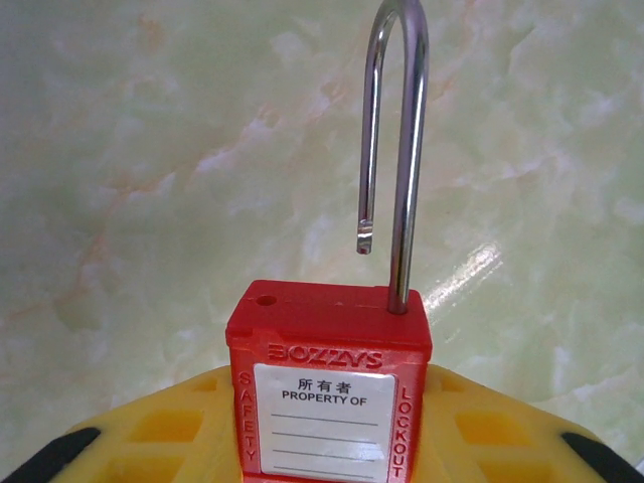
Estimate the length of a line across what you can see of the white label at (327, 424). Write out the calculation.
True span ≈ 2.6 cm
Opposite edges: (259, 419), (390, 430)
Apparent span = √((390 − 259)² + (430 − 419)²) = 131 px
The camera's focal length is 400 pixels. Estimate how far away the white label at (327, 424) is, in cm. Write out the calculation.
Depth = focal length × true span ÷ apparent span = 400 × 2.6 ÷ 131 = 7.9 cm
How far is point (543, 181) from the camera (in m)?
0.193
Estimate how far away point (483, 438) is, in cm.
7.1
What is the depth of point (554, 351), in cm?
19.9
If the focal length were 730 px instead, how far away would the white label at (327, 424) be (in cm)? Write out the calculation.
Depth = focal length × true span ÷ apparent span = 730 × 2.6 ÷ 131 = 14.5 cm
